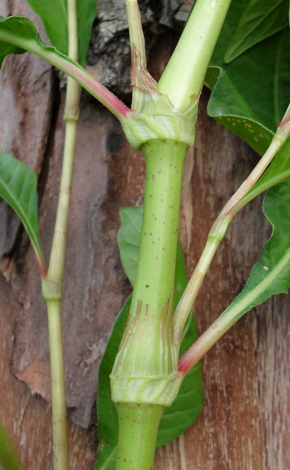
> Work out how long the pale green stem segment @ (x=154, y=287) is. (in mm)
85 millimetres
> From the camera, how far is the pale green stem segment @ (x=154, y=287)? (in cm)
18.9 centimetres
